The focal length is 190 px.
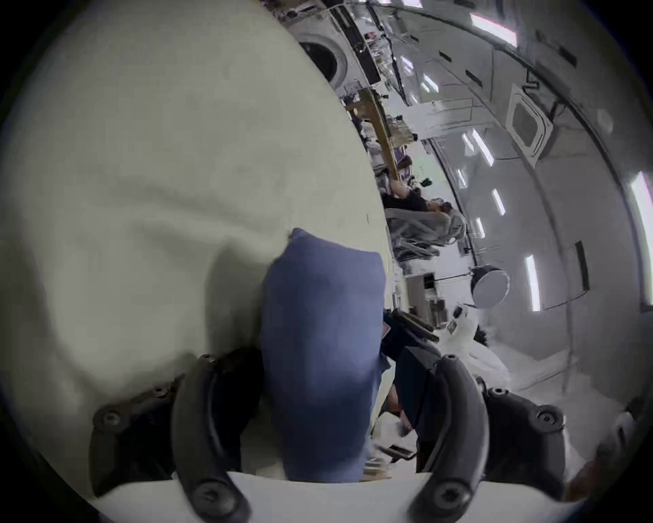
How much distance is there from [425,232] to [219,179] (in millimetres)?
1543

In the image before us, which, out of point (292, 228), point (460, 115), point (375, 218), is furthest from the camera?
point (460, 115)

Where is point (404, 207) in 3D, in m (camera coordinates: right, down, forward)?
(0.601, -0.427, 1.392)

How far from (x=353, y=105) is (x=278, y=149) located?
133.7 cm

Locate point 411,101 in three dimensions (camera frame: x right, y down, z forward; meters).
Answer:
(3.308, -6.283, 5.393)

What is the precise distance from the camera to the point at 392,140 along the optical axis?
1327 mm

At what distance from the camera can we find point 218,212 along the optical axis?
0.304ft

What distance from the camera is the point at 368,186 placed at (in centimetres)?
68.5

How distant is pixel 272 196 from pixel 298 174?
0.200ft

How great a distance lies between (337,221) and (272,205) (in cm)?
14.3

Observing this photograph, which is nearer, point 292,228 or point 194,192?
point 194,192

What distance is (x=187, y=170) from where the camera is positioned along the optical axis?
2.91 inches

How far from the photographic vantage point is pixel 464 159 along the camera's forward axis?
5.67 meters

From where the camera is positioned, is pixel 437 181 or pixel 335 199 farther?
pixel 437 181

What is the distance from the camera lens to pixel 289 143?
0.18 meters

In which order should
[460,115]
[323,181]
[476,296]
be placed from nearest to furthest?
[323,181], [476,296], [460,115]

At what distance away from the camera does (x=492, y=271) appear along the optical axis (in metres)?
2.47

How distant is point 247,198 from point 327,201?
5.88 inches

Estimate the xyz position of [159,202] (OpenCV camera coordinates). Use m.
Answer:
(-0.073, -0.026, 0.061)

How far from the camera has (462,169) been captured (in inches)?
233.18

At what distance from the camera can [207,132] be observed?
0.09 metres

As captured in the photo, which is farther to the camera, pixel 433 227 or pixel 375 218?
pixel 433 227

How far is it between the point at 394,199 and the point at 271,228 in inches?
58.18
